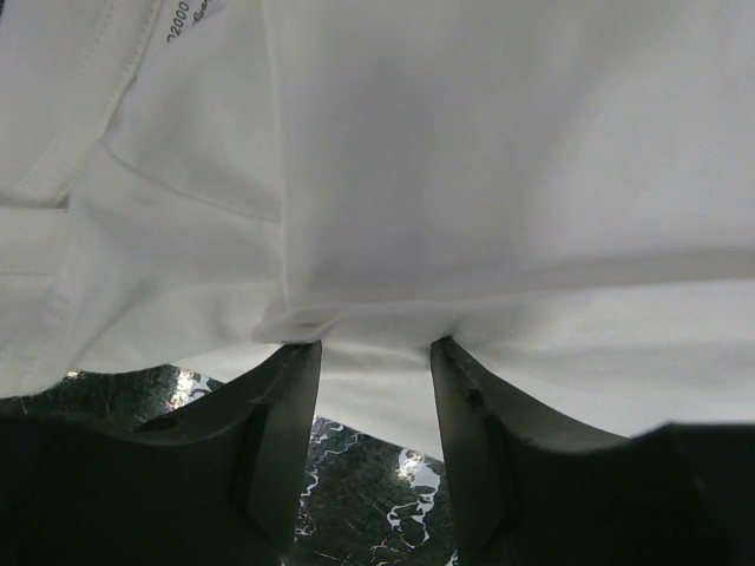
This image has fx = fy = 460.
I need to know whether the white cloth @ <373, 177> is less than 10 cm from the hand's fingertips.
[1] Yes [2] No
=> 1
